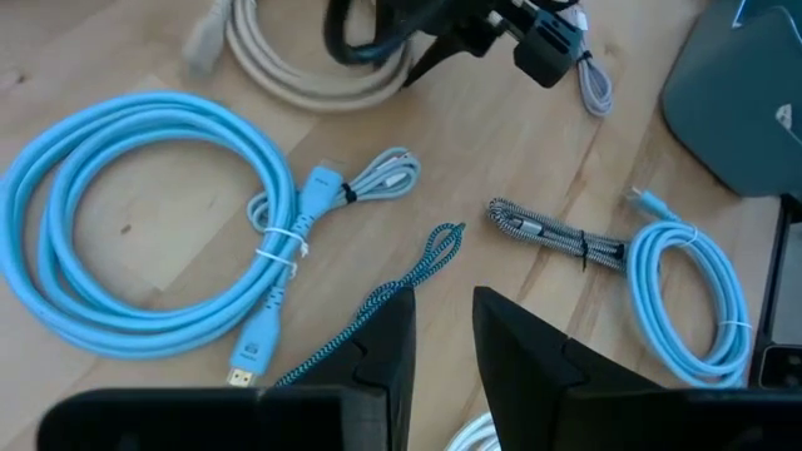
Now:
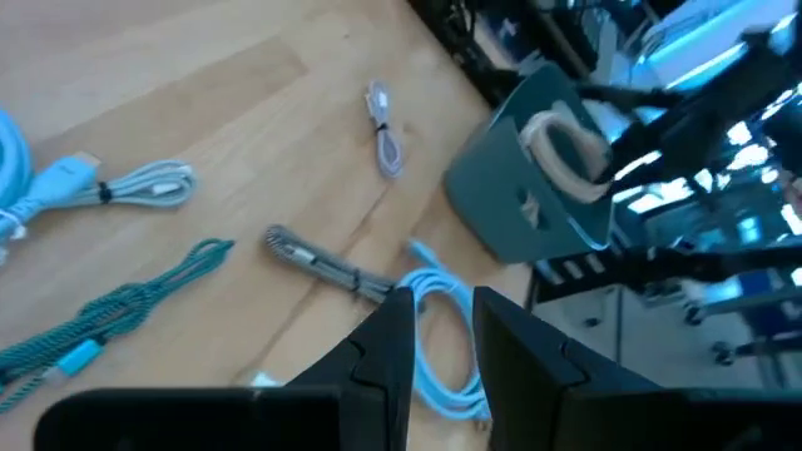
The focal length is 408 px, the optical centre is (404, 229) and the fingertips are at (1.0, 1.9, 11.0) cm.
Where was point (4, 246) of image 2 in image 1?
[294, 261]
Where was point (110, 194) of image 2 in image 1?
[355, 195]
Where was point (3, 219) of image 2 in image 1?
[291, 239]
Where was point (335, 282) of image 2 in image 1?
[562, 249]
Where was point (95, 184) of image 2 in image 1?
[341, 188]
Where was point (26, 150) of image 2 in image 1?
[289, 169]
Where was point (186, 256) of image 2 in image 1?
[424, 245]
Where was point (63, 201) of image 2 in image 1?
[324, 211]
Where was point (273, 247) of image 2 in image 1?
[499, 222]
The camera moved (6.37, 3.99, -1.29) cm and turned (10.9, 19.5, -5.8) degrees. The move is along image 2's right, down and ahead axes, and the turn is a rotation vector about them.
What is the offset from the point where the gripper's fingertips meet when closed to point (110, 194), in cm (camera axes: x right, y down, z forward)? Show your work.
Match in image 1: (355, 195)
Lens distortion: small
With the camera's turn undone = (355, 195) rotated by (-10.9, -19.5, 5.8) degrees = (202, 261)
Parallax in x = 202 - 110 = 92 px
Pixels from centre = 202 - 404 = -202 px
Depth = (focal length × move right - pixels from centre × move ahead) / parallax = (408 × 6.37 - (-202) × (-1.29)) / 92 = (2598.96 - 260.58) / 92 = 2338.38 / 92 = 25.4 cm
Right of the camera ≈ -18.5 cm
Down from the camera ≈ -2.2 cm
From the fingertips = (right, down, depth) - fingertips = (-18.5, -2.2, 25.4) - (1.0, 1.9, 11.0) = (-19.5, -4.1, 14.4) cm
Between the fingers? no
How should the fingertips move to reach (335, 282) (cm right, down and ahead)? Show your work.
Match in image 1: (562, 249)
Lens distortion: small
With the camera's turn undone = (562, 249) rotated by (-10.9, -19.5, 5.8) degrees = (412, 334)
Parallax in x = 412 - 335 = 77 px
Pixels from centre = 412 - 404 = 8 px
Depth = (focal length × move right - pixels from centre × move ahead) / parallax = (408 × 6.37 - 8 × (-1.29)) / 77 = (2598.96 - (-10.32)) / 77 = 2609.28 / 77 = 33.9 cm
Right of the camera = (x - centre x) × depth / focal length = (335 - 404) × 33.9 / 408 = -5.7 cm
Down from the camera = (y - centre y) × depth / focal length = (282 - 229) × 33.9 / 408 = 4.4 cm
From the fingertips = (right, down, depth) - fingertips = (-5.7, 4.4, 33.9) - (1.0, 1.9, 11.0) = (-6.7, 2.5, 22.9) cm
Between the fingers? no
